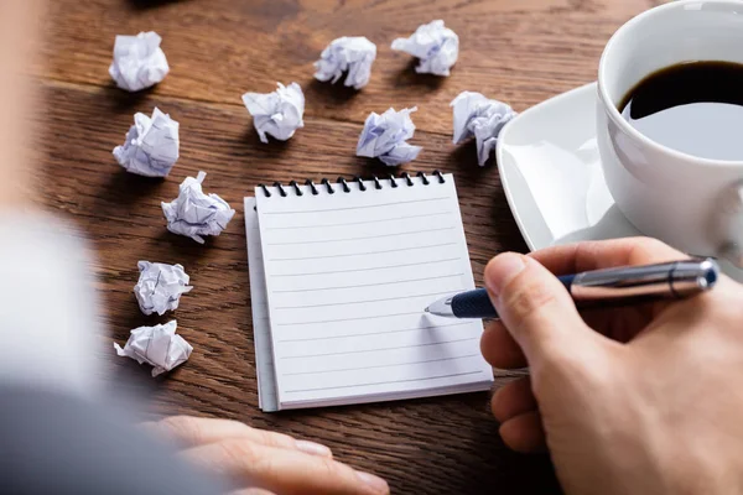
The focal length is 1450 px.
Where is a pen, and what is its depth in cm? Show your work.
Position in the image: (602, 286)
Endpoints: (426, 308), (718, 274)
Apparent size = sqrt((718 - 426)**2 + (308 - 274)**2) = 294 px
Physical size ~ 11.9 cm
Depth = focal length * physical size / apparent size = 1450 * 11.9 / 294 = 58.7 cm
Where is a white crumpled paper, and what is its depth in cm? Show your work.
Position in the image: (156, 347)
Endpoints: (114, 344), (192, 349)
Apparent size = sqrt((192 - 114)**2 + (349 - 344)**2) = 78 px
Physical size ~ 3.6 cm
Depth = focal length * physical size / apparent size = 1450 * 3.6 / 78 = 66.9 cm
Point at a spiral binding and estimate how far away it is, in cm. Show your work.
Position in the image: (352, 183)
Endpoints: (258, 186), (443, 178)
Apparent size = sqrt((443 - 258)**2 + (186 - 178)**2) = 185 px
Physical size ~ 9.4 cm
Depth = focal length * physical size / apparent size = 1450 * 9.4 / 185 = 73.7 cm
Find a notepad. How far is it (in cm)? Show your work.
Position in the image: (359, 293)
Endpoints: (290, 187), (429, 395)
Apparent size = sqrt((429 - 290)**2 + (395 - 187)**2) = 250 px
Physical size ~ 12.0 cm
Depth = focal length * physical size / apparent size = 1450 * 12.0 / 250 = 69.6 cm
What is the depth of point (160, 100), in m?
0.77
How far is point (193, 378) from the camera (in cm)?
67.8
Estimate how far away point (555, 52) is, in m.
0.80
